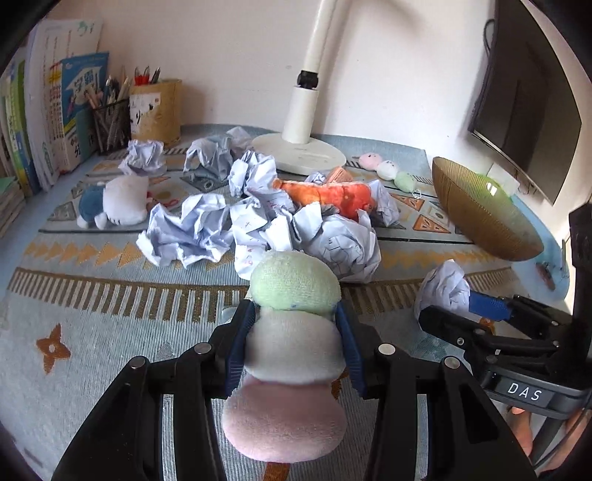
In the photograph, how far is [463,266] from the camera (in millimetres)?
229

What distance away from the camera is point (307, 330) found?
93 mm

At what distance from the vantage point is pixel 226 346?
7.8cm

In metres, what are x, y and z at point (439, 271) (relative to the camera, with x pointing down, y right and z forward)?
(0.018, 0.104, 0.137)

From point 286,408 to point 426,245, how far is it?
9.70 inches

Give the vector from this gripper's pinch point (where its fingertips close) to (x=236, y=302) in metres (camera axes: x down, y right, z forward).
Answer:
(0.003, -0.039, 0.018)

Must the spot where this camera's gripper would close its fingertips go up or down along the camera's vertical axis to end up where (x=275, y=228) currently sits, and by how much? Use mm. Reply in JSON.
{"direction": "up", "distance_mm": 47}

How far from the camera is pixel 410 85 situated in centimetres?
35.0

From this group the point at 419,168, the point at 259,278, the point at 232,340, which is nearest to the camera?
the point at 232,340

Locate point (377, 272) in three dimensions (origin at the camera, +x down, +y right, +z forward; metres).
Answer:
(0.023, 0.075, 0.194)

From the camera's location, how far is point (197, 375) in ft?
0.20

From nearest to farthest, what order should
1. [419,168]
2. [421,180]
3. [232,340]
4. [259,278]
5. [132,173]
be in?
[232,340] → [259,278] → [132,173] → [421,180] → [419,168]

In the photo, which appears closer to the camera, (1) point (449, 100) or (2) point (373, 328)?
(2) point (373, 328)

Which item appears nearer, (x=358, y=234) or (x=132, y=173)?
(x=358, y=234)

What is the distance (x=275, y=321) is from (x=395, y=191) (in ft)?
1.05

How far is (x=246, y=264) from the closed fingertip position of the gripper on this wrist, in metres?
0.04

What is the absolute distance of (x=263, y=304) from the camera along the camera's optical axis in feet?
0.37

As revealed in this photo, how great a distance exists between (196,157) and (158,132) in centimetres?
14.9

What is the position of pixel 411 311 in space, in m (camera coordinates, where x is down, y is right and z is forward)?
(0.054, 0.100, 0.168)

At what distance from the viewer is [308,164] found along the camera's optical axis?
0.30 m

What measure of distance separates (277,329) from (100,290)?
143 mm

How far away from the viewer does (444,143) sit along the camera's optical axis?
451mm

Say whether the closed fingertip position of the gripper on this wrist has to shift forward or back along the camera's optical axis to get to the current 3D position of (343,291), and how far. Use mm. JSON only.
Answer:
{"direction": "forward", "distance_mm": 41}

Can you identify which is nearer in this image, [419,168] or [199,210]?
[199,210]

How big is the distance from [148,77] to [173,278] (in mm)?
313

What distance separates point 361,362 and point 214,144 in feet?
0.83

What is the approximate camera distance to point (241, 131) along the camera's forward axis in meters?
0.27
